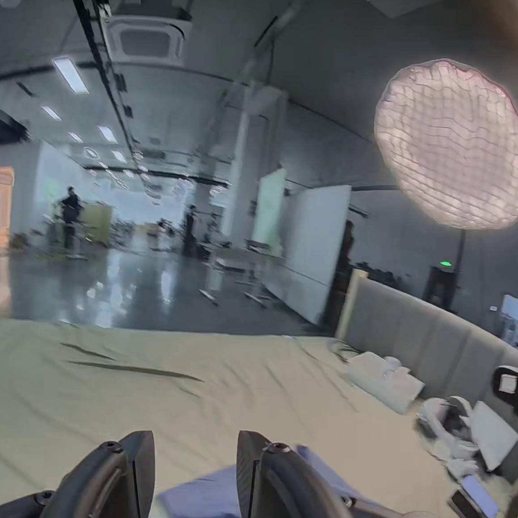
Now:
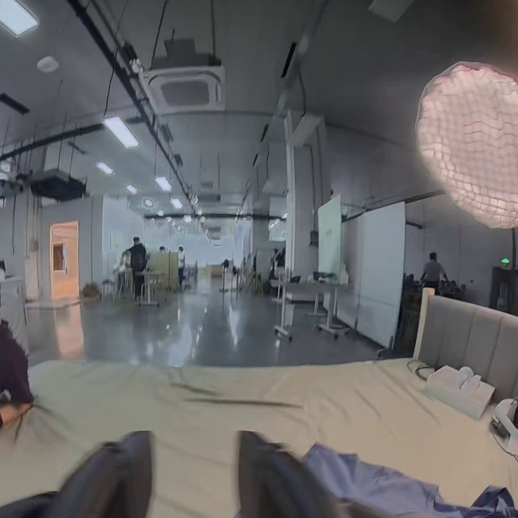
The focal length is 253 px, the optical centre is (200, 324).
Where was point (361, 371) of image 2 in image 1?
[276, 345]
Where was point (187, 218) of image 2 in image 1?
[128, 173]
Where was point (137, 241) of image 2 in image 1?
[71, 191]
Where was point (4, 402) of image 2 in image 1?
out of view
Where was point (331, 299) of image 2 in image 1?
[263, 270]
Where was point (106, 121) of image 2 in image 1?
[57, 62]
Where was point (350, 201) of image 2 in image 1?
[297, 179]
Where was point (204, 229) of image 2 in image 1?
[145, 186]
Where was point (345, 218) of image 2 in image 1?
[288, 193]
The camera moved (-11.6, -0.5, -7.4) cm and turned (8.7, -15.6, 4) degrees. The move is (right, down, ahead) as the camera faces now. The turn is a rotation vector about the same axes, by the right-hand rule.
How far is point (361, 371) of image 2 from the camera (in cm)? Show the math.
Match in image 1: (276, 345)
Lens distortion: too large to triangulate
Estimated depth ~ 97.9 cm
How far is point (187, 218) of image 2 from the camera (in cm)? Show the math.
Match in image 1: (128, 173)
Lens distortion: too large to triangulate
Estimated depth ~ 690.0 cm
